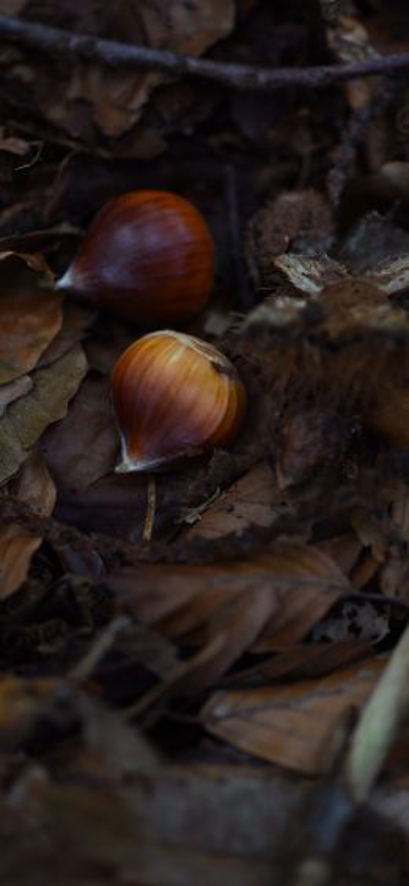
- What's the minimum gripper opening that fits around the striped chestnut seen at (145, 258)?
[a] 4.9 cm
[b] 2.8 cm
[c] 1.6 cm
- b
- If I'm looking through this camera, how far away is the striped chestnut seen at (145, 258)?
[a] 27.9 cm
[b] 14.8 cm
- a
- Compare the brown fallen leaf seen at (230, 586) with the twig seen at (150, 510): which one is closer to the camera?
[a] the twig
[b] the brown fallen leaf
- b
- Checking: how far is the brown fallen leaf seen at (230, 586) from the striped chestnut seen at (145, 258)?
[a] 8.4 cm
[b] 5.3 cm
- a
